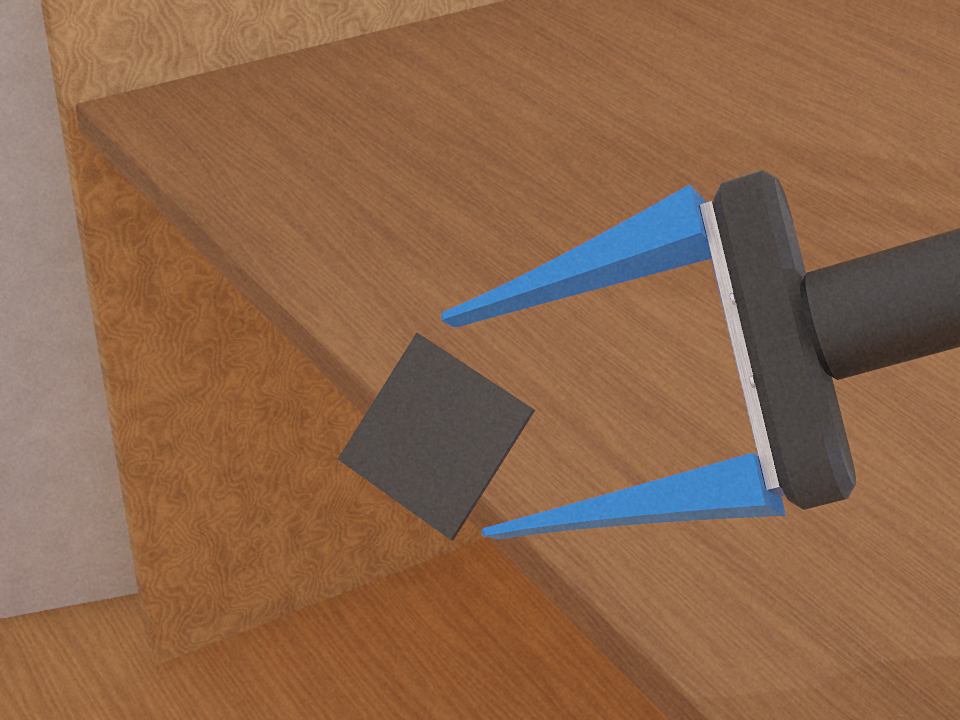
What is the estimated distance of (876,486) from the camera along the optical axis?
1077 millimetres

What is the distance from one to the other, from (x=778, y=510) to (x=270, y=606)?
135.2cm

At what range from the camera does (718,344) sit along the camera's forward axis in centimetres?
122.0

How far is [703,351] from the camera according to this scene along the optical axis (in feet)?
3.98

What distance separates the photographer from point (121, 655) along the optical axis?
195.5 cm

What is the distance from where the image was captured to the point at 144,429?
5.892 ft

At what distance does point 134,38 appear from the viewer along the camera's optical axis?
160.4cm

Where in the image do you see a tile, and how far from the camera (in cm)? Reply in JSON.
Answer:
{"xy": [435, 435], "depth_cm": 75.0}

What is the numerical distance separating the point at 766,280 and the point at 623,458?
0.43 metres

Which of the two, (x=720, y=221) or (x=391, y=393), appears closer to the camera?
(x=720, y=221)

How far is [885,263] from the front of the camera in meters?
0.68

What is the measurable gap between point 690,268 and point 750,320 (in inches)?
24.51

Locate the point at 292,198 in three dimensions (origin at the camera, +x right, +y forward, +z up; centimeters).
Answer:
(-14.9, 142.9, 12.8)

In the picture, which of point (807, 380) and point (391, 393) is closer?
point (807, 380)

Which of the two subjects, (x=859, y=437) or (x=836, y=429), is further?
(x=859, y=437)

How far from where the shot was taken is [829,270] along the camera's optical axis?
68.9 centimetres

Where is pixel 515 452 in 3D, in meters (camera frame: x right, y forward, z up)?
(0.022, 1.118, -0.057)

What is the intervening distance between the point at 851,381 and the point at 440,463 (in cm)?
50.2
